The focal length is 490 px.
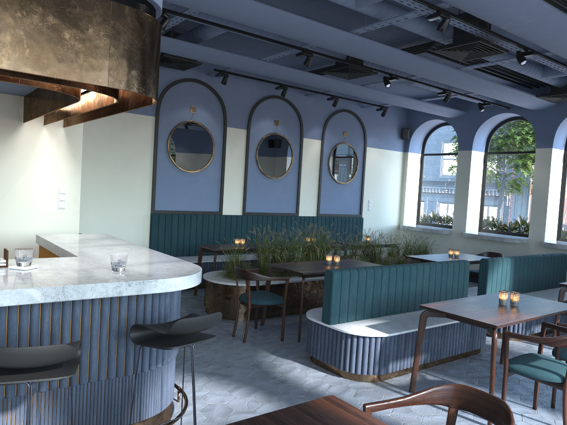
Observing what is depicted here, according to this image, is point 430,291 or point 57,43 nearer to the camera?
point 57,43

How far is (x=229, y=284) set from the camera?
602cm

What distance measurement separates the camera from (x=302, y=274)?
5.38 m

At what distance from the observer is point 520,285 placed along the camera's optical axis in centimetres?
653

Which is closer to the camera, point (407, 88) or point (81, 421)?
point (81, 421)

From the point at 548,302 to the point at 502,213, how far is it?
592 centimetres

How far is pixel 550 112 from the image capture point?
8853 millimetres

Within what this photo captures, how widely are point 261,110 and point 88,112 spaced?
180 inches

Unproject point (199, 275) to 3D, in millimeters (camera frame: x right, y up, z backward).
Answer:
(-540, -402, -3140)

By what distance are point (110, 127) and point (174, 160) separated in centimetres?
113

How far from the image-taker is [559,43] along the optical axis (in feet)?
17.1

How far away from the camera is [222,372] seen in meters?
4.38

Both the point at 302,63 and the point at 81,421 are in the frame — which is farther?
the point at 302,63

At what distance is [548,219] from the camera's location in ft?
29.3

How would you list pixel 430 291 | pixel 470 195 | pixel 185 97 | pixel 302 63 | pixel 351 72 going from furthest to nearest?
pixel 470 195
pixel 302 63
pixel 185 97
pixel 351 72
pixel 430 291

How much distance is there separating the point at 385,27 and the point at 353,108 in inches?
148

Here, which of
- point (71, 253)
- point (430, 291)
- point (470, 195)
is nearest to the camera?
point (71, 253)

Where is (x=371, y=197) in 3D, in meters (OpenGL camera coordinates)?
(1.96, 0.32, -10.88)

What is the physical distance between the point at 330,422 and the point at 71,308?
1658mm

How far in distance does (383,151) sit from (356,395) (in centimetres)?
770

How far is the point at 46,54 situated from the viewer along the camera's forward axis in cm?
268

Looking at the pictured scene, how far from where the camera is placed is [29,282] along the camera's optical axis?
255 centimetres

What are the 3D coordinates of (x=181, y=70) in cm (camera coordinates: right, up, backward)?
(-158, 221, -765)
